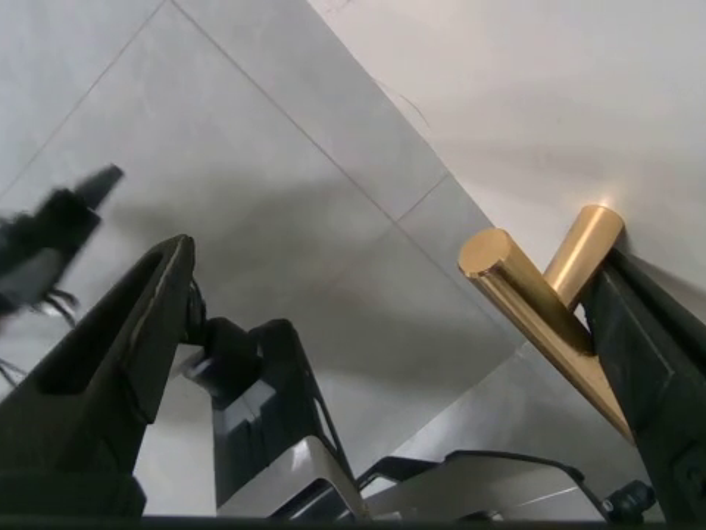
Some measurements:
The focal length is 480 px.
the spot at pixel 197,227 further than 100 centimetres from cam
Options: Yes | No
No
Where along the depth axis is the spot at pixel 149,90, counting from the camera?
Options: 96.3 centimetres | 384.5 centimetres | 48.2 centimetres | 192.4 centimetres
48.2 centimetres
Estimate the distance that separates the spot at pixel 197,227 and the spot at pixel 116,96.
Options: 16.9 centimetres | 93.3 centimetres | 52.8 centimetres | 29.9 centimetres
16.9 centimetres
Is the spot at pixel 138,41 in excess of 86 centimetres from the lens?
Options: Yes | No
No
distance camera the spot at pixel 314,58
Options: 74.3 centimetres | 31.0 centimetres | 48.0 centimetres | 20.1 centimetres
48.0 centimetres
